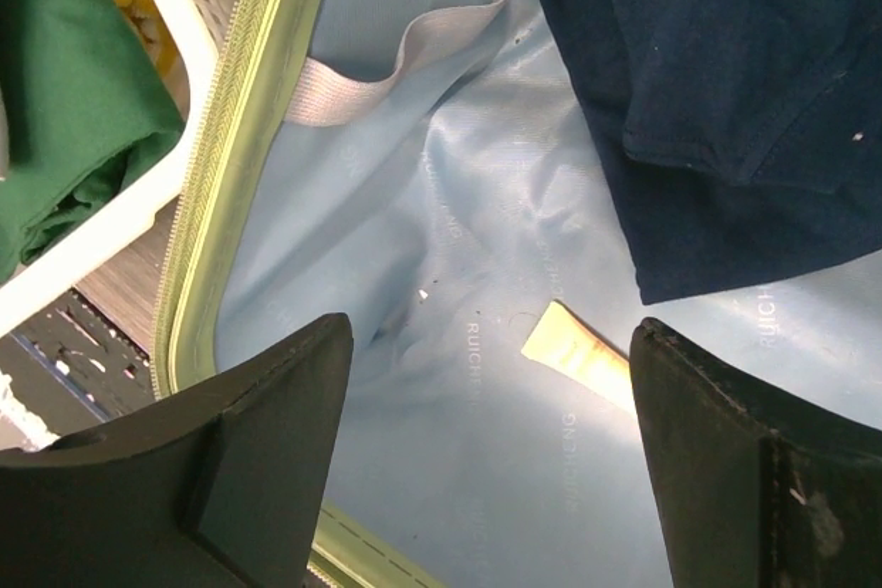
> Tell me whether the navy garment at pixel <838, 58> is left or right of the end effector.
right
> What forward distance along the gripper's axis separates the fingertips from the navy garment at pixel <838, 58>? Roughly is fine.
~8 centimeters
